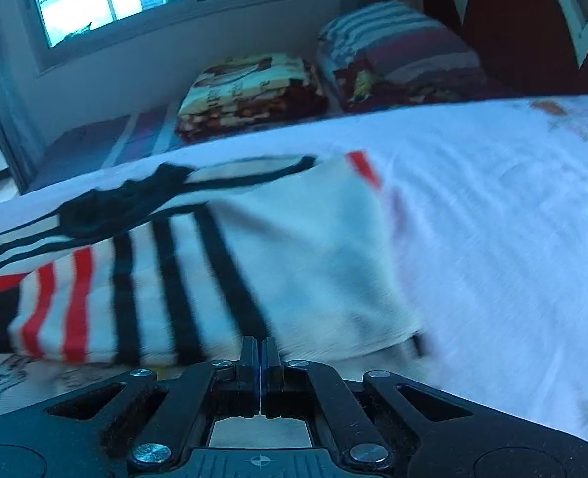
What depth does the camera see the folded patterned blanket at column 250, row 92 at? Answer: 1.110 m
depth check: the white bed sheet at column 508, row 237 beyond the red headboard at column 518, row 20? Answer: Nope
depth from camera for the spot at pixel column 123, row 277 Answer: 0.256 m
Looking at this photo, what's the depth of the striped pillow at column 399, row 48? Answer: 1.082 m
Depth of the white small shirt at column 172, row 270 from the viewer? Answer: 0.255 m
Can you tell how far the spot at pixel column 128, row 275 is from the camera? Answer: 0.257 m
